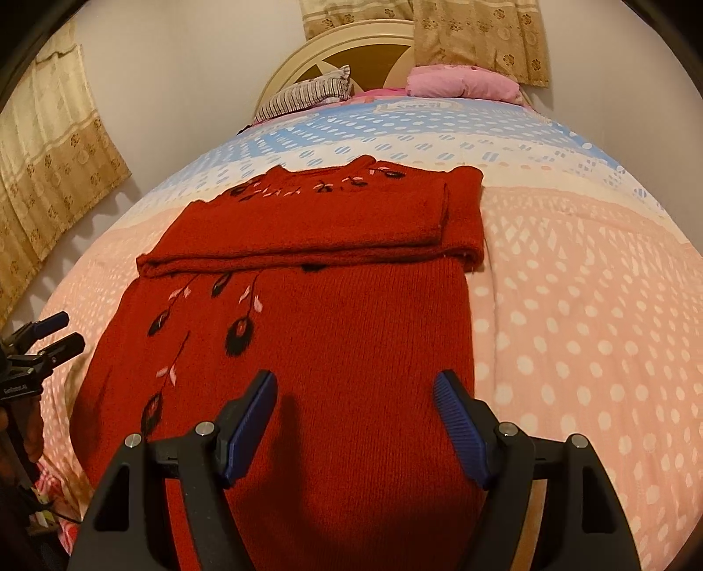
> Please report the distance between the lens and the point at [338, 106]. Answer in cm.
102.1 cm
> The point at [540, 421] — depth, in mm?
92 mm
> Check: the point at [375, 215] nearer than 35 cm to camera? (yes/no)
yes
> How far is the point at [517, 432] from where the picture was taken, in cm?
6.5 cm
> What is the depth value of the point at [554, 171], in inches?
10.6 in
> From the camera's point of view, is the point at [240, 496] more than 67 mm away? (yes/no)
yes
